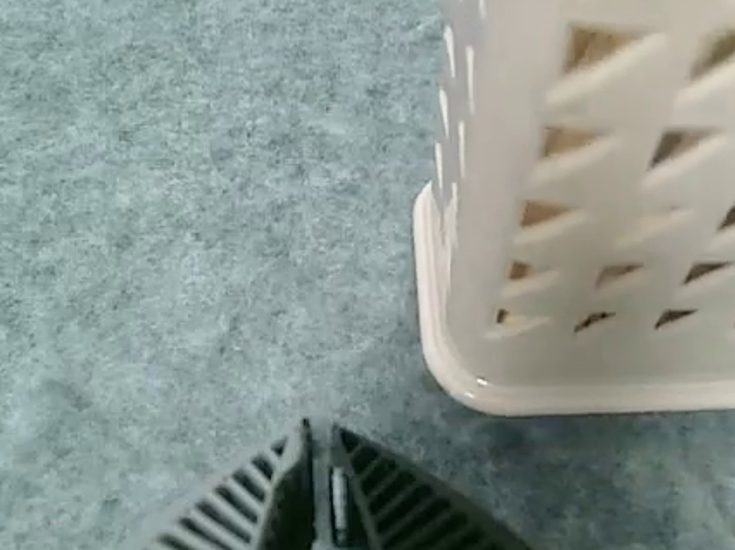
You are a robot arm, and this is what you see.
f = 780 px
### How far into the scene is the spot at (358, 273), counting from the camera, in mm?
176 mm.

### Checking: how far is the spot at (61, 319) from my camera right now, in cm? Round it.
Maybe 18 cm.

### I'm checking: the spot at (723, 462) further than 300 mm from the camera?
No.

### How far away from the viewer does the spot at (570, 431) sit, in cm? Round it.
The spot at (570, 431) sits about 16 cm away.

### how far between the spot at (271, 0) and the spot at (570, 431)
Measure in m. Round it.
0.14 m or so.

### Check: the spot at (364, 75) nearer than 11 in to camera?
Yes.

